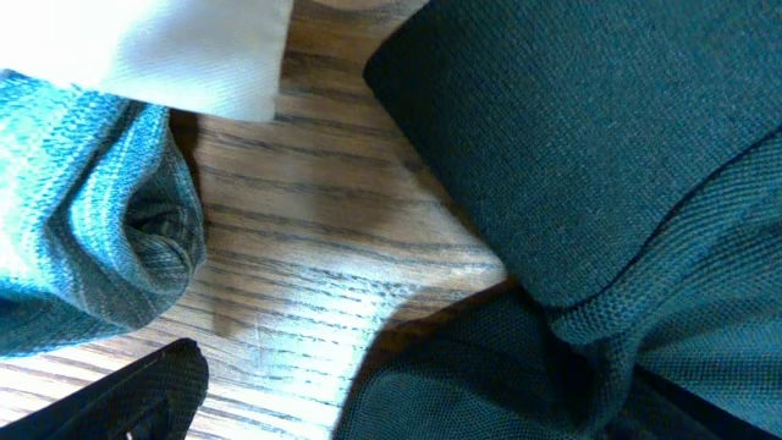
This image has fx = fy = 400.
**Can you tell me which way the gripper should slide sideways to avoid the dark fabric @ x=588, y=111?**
Left

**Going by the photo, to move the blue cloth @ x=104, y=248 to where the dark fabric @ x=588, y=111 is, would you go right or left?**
Right

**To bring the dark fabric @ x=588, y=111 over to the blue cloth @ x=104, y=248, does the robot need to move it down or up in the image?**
Down

